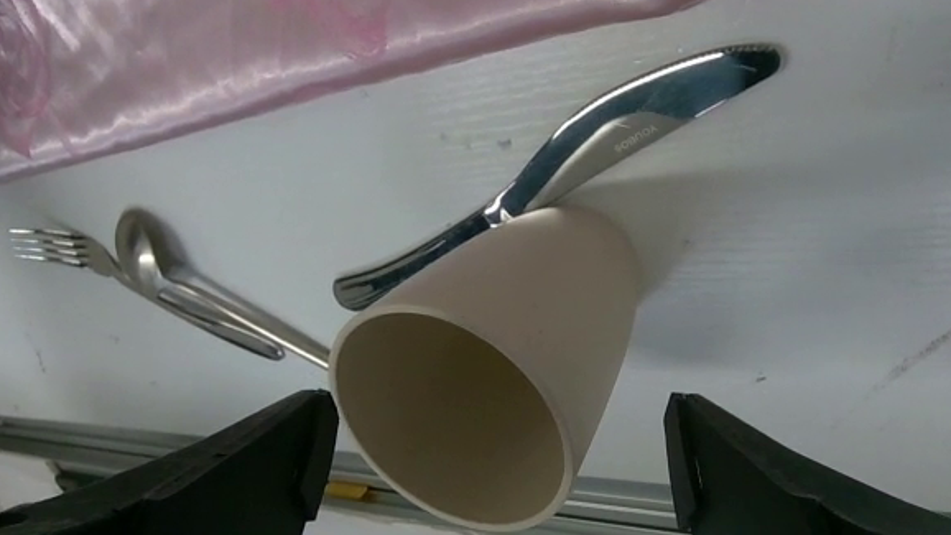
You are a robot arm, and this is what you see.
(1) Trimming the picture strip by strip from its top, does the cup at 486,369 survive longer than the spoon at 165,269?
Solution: Yes
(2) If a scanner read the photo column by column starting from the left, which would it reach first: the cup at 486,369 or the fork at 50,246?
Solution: The fork
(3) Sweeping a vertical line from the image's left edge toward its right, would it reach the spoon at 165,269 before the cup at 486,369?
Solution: Yes
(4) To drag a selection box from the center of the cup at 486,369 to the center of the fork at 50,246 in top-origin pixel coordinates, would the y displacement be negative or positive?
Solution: Negative
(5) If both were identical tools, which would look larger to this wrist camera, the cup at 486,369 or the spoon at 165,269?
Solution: The cup
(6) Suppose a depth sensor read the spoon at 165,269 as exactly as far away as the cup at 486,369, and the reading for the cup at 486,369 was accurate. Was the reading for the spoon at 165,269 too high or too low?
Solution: Too low
